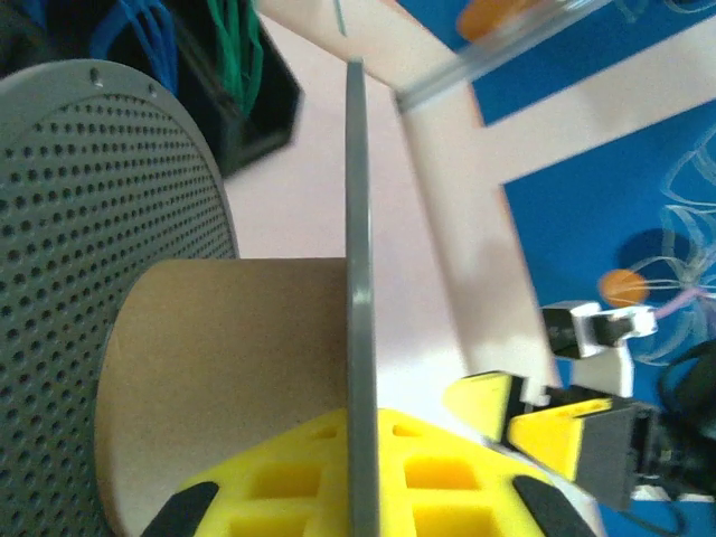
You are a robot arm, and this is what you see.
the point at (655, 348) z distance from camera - 25.7 inches
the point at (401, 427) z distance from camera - 3.2 inches
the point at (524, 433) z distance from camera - 10.2 inches
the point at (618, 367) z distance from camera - 12.3 inches
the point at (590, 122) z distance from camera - 27.7 inches
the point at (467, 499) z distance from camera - 2.4 inches
